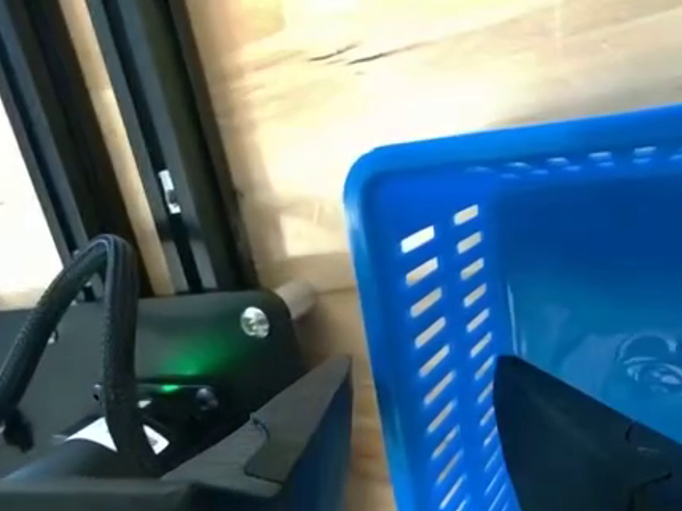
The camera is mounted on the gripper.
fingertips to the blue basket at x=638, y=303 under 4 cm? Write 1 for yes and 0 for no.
0
